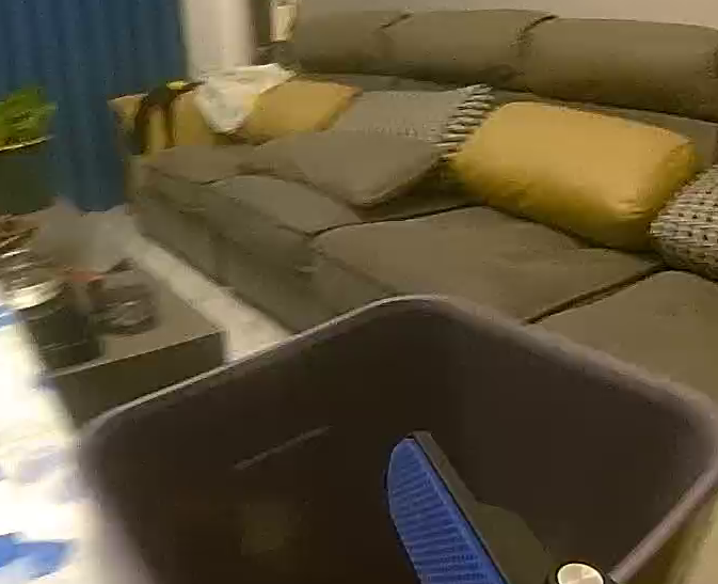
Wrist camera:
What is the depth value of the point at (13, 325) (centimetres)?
Close to 49.7 centimetres.

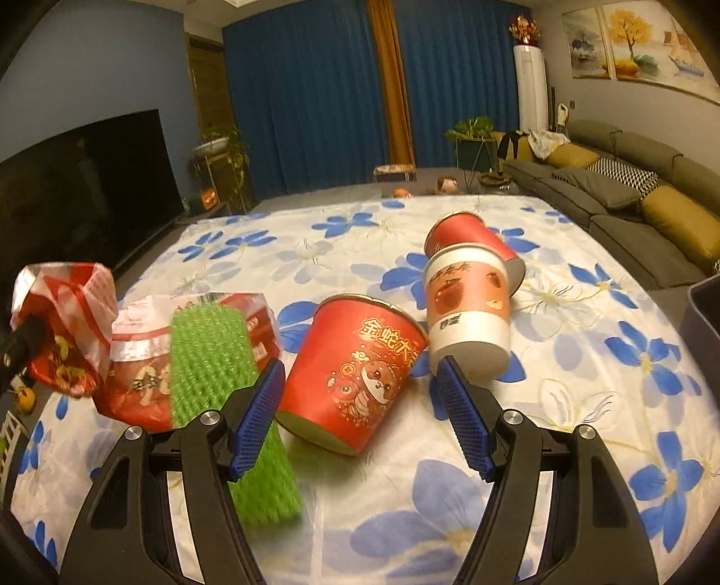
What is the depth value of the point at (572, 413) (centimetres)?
Close to 13.3 centimetres.

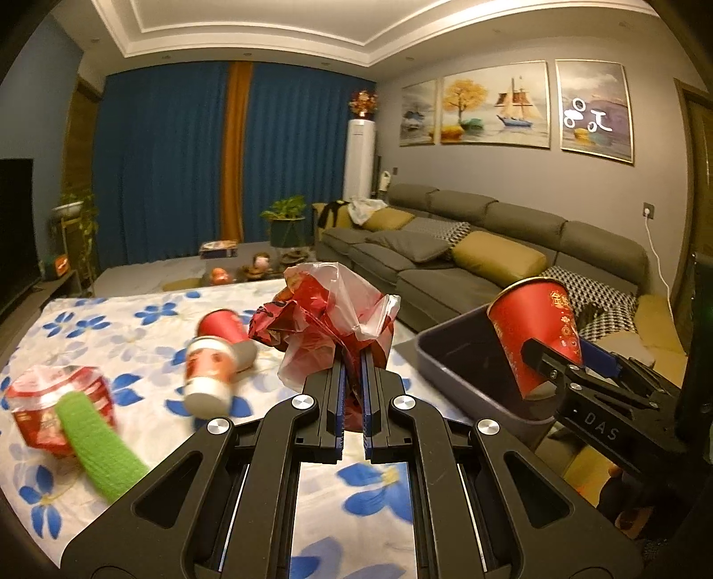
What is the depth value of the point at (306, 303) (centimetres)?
Close to 11.3 centimetres.

